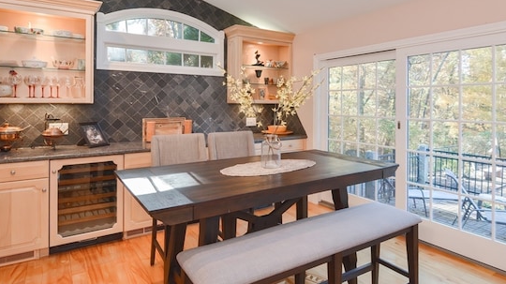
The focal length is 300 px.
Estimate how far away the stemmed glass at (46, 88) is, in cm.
298.2
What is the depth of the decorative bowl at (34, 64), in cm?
287.3
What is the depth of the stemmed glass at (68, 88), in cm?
307.8
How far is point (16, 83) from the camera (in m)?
2.842
